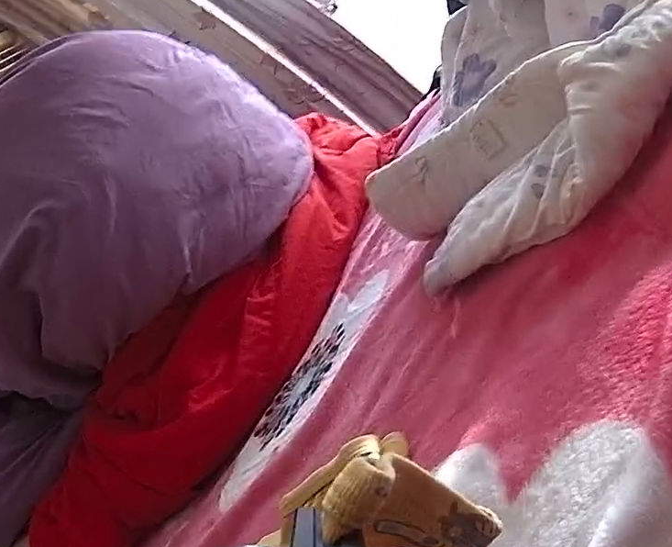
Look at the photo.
Checking point (577, 385) against point (344, 109), the farther from the camera turns out to be point (344, 109).
In this image, the depth of point (77, 325) is roughly 0.640 meters.
Checking point (229, 394) against point (658, 400), the one with less depth is point (658, 400).
Seen from the camera, point (519, 436) lies at a depth of 0.258 meters.
The distance from the camera to point (333, 392) is 0.465 meters.
